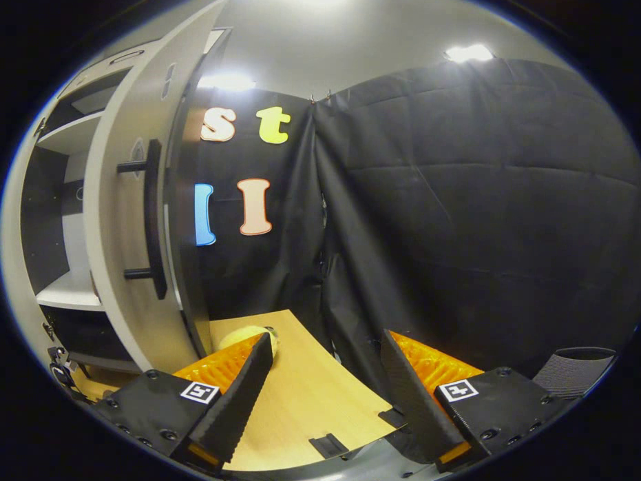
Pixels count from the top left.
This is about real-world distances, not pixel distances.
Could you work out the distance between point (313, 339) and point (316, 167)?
92 cm
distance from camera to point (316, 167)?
110 cm
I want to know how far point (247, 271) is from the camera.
101 cm
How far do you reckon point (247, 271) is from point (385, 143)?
89 cm
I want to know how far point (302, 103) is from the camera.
110 cm
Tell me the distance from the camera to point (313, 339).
72 cm
